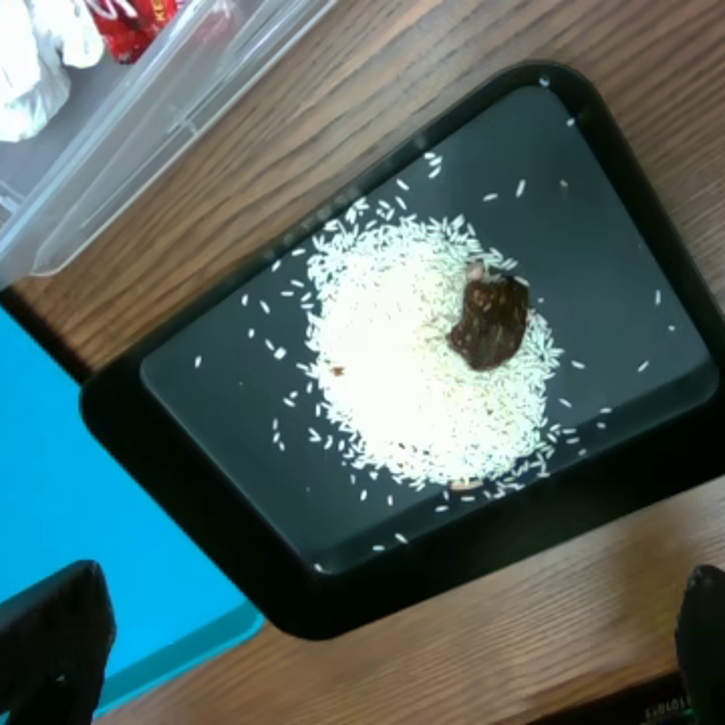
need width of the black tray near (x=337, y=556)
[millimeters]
194 millimeters, roughly.
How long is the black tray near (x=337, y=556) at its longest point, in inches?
Somewhere around 10.8 inches.
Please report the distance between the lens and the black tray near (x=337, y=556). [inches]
I'd say 15.1 inches.
